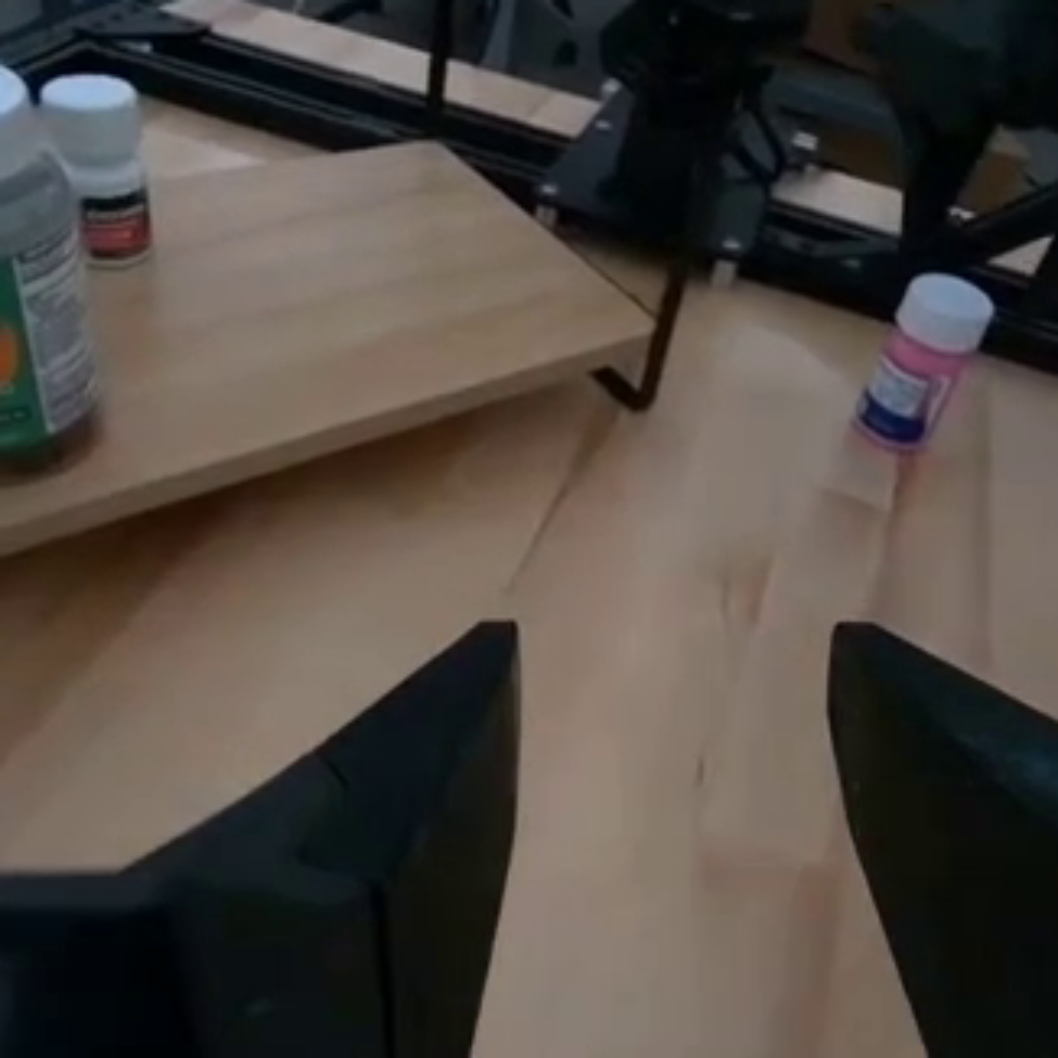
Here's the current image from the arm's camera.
<question>Which side of the frame, left or right, would you cut away to lose the small pink bottle at pixel <945, 317> while keeping the white bottle at pixel <89, 99>?</question>
<answer>Right</answer>
<question>Using screen coordinates where y increases downward, is the dy needed to move a cursor from the white bottle at pixel <89, 99> to the small pink bottle at pixel <945, 317> negative or positive?</question>
<answer>Positive</answer>
<question>A vertical line starts at the photo's centre and slides sideways. To reach a side edge without ever crossing the white bottle at pixel <89, 99>, which way should it slide, right or left?</question>
<answer>Right</answer>
<question>If each object's y is its pixel distance from the top edge of the image, which is nearer zero, the white bottle at pixel <89, 99> or the small pink bottle at pixel <945, 317>?</question>
<answer>The white bottle</answer>
